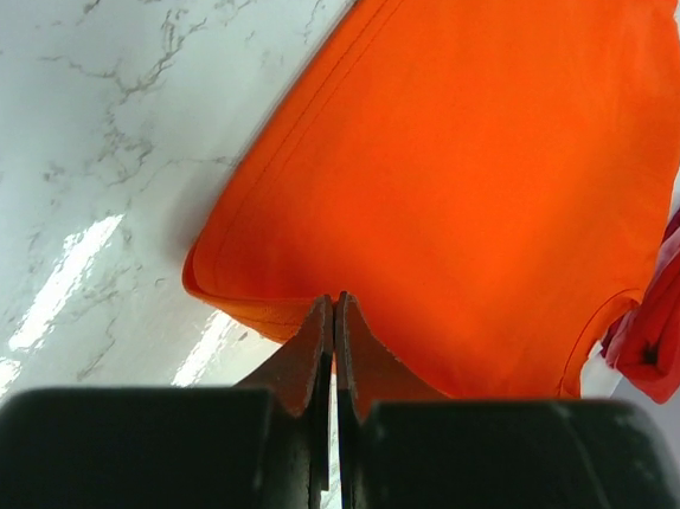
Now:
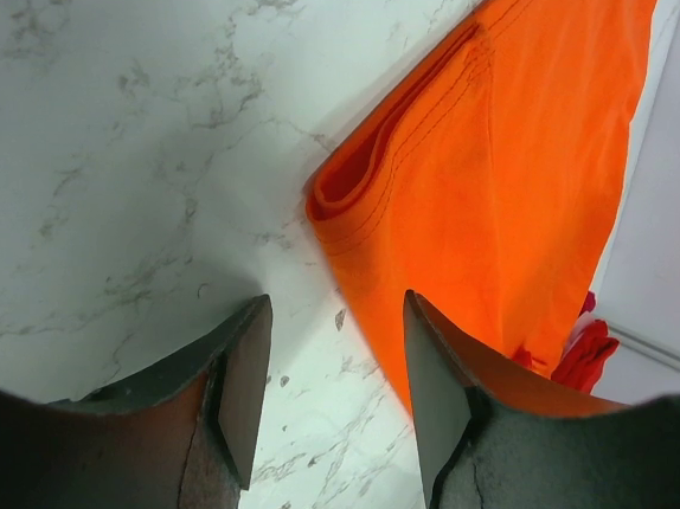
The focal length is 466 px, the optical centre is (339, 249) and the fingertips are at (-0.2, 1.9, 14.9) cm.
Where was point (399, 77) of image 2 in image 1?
[287, 88]
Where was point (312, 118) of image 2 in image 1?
[205, 149]
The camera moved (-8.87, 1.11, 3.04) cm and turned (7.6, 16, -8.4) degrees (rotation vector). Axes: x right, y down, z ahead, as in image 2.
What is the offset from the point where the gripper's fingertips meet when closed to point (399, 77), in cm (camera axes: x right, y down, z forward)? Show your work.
In image 1: (287, 88)
Lens distortion: small
Without the rotation = (287, 88) rotated by (-7.6, -16, 8.4) degrees = (174, 131)
Parallax in x = 174 - 399 = -225 px
Pixels from centre = 174 - 339 = -165 px
Depth = (focal length * move right - pixels from centre * move ahead) / parallax = (466 * (-8.87) - (-165) * 3.04) / (-225) = (-4133.42 - (-501.6)) / (-225) = -3631.82 / (-225) = 16.1 cm
Right of the camera = (x - centre x) * depth / focal length = (399 - 339) * 16.1 / 466 = 2.1 cm
Down from the camera = (y - centre y) * depth / focal length = (77 - 249) * 16.1 / 466 = -5.9 cm
From the fingertips = (right, down, depth) - fingertips = (2.1, -5.9, 16.1) - (-0.2, 1.9, 14.9) = (2.3, -7.8, 1.2) cm
Between the fingers? no
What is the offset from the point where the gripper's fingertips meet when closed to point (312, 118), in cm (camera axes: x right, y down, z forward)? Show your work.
In image 1: (205, 149)
Lens distortion: small
Without the rotation = (205, 149) rotated by (-7.6, -16, 8.4) degrees = (67, 174)
Parallax in x = 67 - 312 = -245 px
Pixels from centre = 67 - 339 = -272 px
Depth = (focal length * move right - pixels from centre * move ahead) / parallax = (466 * (-8.87) - (-272) * 3.04) / (-245) = (-4133.42 - (-826.88)) / (-245) = -3306.54 / (-245) = 13.5 cm
Right of the camera = (x - centre x) * depth / focal length = (312 - 339) * 13.5 / 466 = -0.8 cm
Down from the camera = (y - centre y) * depth / focal length = (118 - 249) * 13.5 / 466 = -3.8 cm
From the fingertips = (right, down, depth) - fingertips = (-0.8, -3.8, 13.5) - (-0.2, 1.9, 14.9) = (-0.6, -5.7, -1.4) cm
Between the fingers? no
